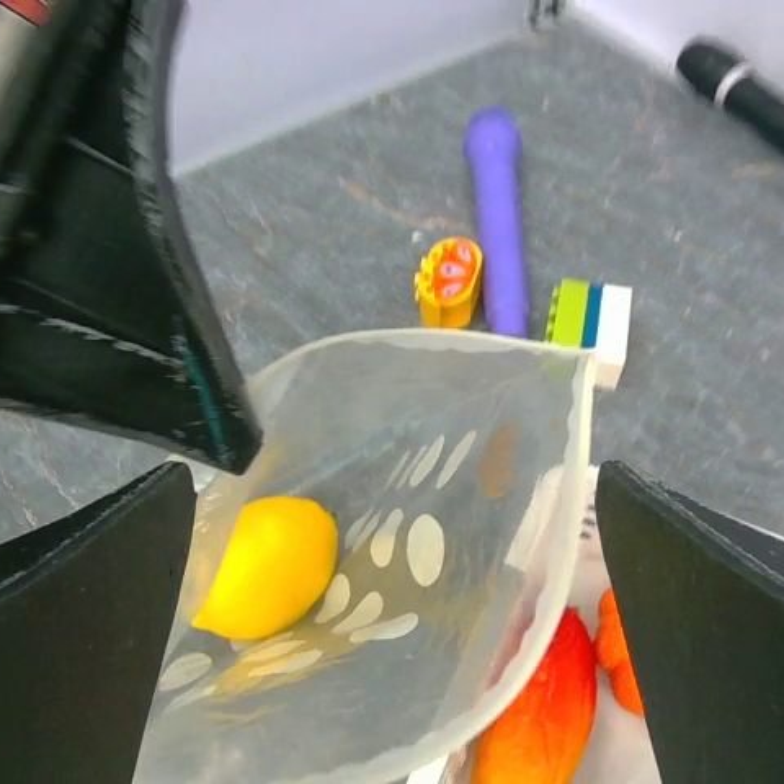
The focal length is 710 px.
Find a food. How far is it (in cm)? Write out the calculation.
Position in the image: (276, 564)
Edges: (243, 640), (306, 498)
Span in pixels = sqrt((306 - 243)^2 + (640 - 498)^2) = 155 px
Real span: about 7.7 cm
Distance from the camera = focal length * real span / span in pixels = 710 * 7.7 / 155 = 35.3 cm
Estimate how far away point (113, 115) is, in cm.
14.4
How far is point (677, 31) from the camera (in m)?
0.679
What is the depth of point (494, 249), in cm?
51.5
